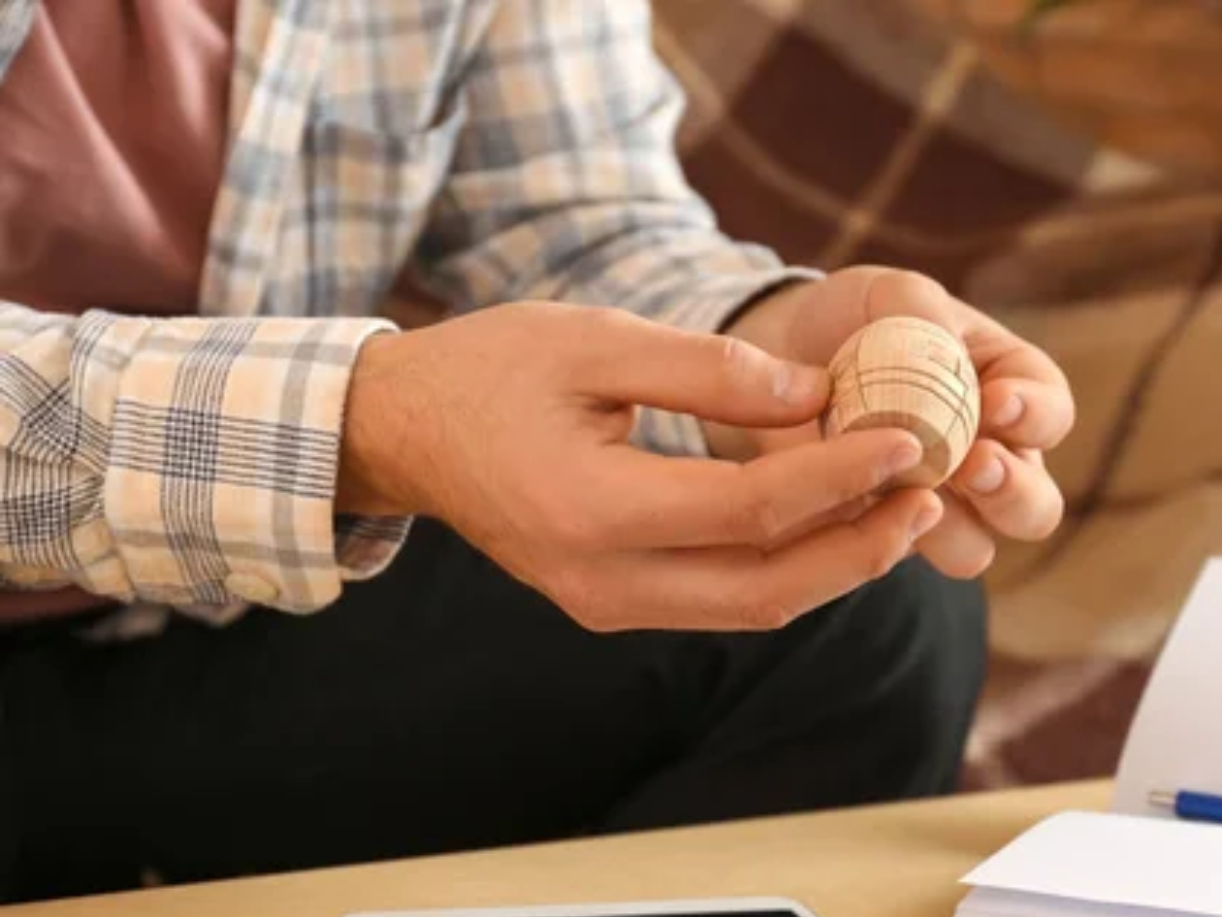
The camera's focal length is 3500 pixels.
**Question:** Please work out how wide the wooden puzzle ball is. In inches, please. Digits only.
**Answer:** 2.2

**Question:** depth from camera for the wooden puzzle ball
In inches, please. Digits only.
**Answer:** 45.7

